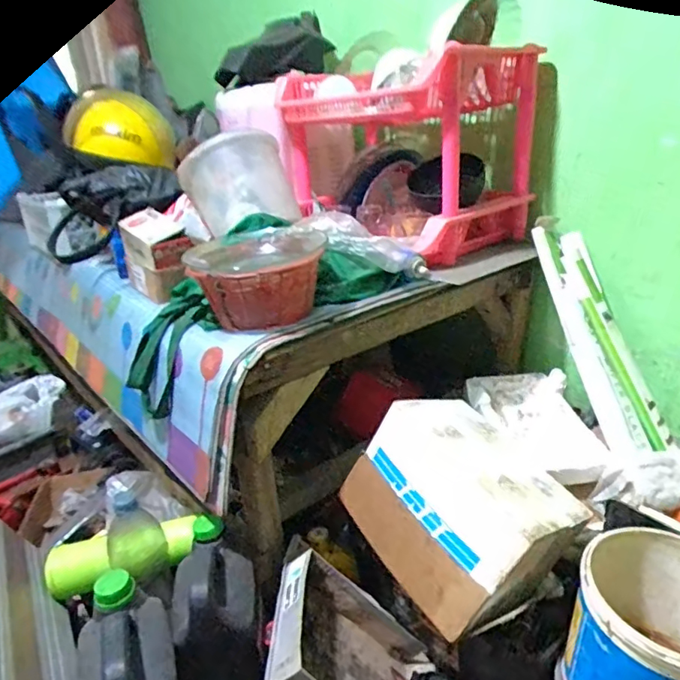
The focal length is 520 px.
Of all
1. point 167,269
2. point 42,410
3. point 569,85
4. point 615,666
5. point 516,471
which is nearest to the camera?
point 615,666

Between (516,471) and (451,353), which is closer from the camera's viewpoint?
(516,471)

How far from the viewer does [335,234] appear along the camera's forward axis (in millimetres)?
810

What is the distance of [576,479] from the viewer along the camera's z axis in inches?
34.33

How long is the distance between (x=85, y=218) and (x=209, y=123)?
0.372 meters

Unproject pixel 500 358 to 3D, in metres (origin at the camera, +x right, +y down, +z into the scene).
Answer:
(0.350, 0.040, 1.126)

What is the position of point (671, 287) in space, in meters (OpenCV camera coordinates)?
(0.591, -0.093, 0.922)

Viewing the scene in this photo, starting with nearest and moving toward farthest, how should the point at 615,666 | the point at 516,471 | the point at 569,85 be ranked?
the point at 615,666 < the point at 516,471 < the point at 569,85

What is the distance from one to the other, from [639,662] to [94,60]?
2.145 meters

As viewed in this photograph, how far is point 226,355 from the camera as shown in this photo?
691 mm

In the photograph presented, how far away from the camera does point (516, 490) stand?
69.4 centimetres

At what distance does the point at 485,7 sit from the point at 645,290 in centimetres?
57.2

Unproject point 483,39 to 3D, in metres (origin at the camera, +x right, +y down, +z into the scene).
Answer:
(0.249, -0.521, 0.896)

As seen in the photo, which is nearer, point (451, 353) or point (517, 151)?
point (517, 151)

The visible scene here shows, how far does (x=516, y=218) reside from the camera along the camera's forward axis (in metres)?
1.013

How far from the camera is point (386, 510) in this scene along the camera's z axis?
76.1 cm

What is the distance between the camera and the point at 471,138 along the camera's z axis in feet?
3.573

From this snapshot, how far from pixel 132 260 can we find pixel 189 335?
0.687 ft

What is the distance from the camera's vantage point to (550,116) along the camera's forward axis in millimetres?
993

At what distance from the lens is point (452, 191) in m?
0.884

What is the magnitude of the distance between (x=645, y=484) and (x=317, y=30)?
1.188 metres

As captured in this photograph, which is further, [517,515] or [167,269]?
[167,269]

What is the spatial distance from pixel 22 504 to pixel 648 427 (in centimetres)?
137.4
